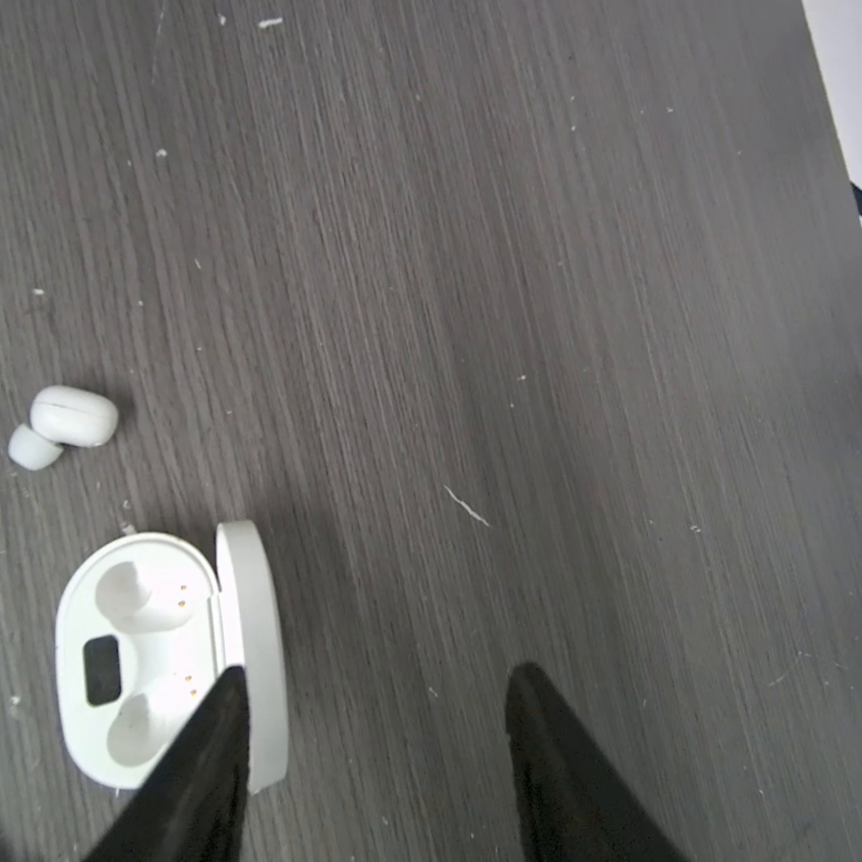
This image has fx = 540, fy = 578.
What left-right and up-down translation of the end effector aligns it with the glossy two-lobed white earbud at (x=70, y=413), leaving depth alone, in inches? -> left by 3.4 inches, then up by 0.5 inches
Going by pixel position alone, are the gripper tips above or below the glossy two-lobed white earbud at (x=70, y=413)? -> below
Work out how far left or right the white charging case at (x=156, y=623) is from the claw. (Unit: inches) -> left by 2.3 inches
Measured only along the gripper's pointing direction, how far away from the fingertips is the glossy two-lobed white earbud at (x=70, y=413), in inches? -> roughly 2.8 inches
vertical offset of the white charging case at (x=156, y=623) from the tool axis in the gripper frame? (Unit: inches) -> down by 1.3 inches
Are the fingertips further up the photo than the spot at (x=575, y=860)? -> yes
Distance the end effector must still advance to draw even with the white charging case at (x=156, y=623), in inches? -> roughly 1.7 inches
